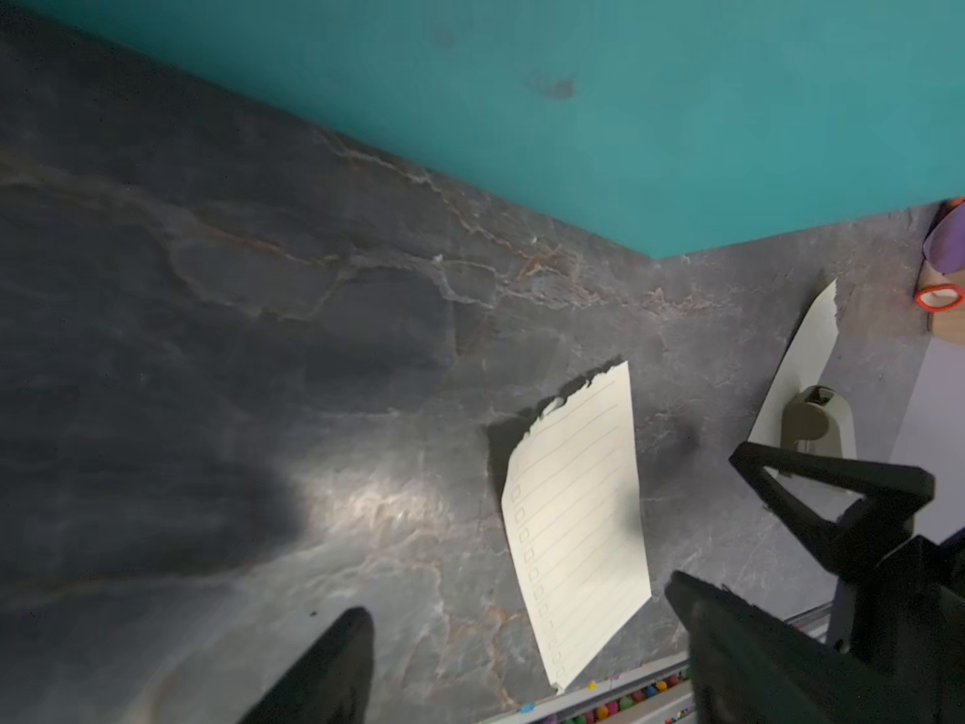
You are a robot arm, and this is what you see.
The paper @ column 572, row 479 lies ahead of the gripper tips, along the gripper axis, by 7.7 cm.
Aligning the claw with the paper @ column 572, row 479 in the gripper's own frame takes 2.1 cm to the right and 2.3 cm down.
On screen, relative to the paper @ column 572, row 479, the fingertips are lower.
